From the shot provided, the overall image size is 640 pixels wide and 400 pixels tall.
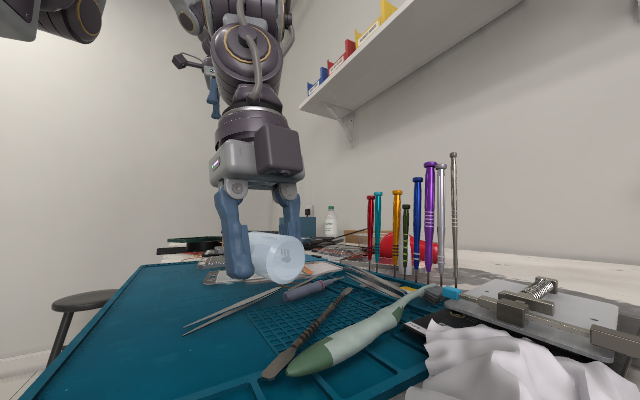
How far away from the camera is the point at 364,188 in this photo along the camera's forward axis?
3.528ft

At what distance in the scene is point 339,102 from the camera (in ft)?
3.57

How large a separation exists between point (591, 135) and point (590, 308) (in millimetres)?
520

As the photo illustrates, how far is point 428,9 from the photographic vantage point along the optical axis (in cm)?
61.6

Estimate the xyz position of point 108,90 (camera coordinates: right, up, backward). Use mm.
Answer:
(-1456, 754, -1606)

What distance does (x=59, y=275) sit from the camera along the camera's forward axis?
141.0 centimetres

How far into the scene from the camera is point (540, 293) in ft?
0.58

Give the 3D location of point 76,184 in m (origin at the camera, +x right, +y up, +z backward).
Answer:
(-1.548, 0.099, -1.483)

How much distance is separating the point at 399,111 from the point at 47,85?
2.12 meters

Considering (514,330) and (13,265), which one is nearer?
(514,330)

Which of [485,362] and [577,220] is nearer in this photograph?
[485,362]

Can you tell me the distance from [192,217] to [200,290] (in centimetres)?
175.7

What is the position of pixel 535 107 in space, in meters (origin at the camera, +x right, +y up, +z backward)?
(0.521, 0.224, -0.564)

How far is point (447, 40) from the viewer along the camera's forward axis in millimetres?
721

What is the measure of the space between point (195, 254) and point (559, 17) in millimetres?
1024

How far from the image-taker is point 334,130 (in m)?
1.31

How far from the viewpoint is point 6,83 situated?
136.8 cm

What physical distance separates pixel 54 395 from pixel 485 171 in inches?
32.01

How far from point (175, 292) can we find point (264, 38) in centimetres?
27.1

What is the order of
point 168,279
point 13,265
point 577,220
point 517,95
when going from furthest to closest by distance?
point 13,265 → point 517,95 → point 577,220 → point 168,279

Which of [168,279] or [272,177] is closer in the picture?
[272,177]

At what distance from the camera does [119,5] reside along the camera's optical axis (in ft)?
5.51

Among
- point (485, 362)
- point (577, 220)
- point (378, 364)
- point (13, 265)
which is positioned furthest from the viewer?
point (13, 265)
